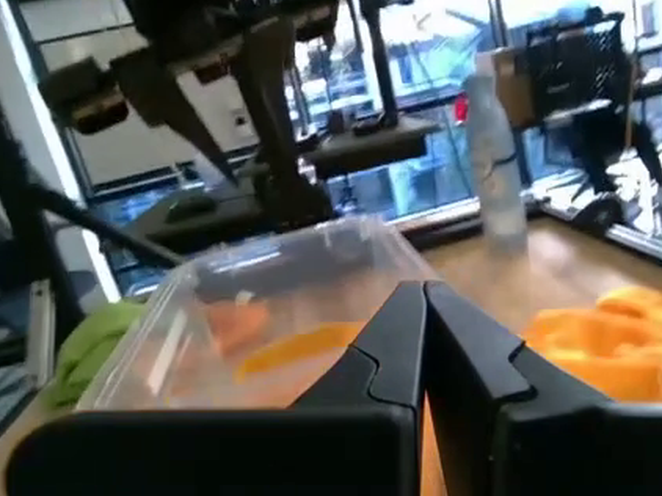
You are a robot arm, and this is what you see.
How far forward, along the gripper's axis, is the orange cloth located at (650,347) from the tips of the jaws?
19.3 cm
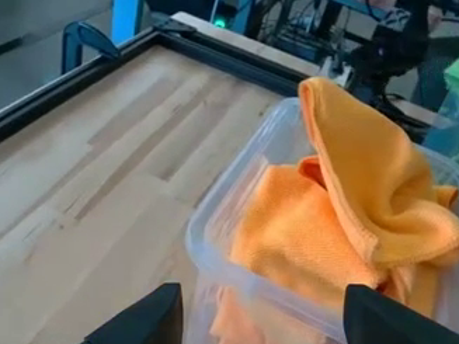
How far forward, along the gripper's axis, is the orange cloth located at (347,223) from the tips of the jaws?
15.5 cm
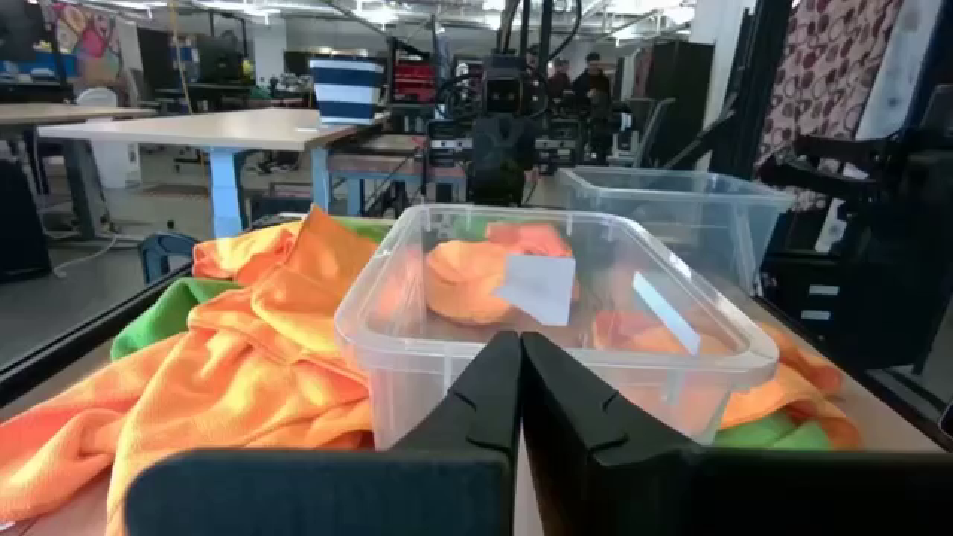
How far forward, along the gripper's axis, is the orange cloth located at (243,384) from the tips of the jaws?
20.4 cm
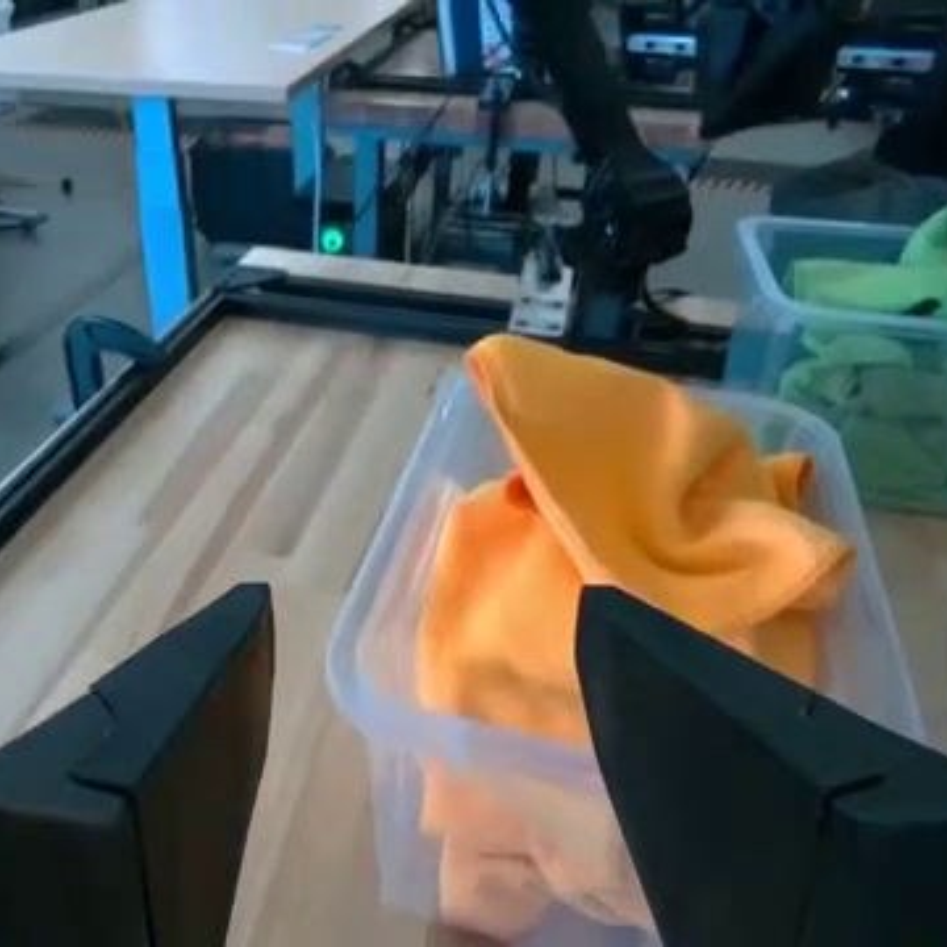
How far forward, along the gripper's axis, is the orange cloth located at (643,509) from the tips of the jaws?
19.8 cm
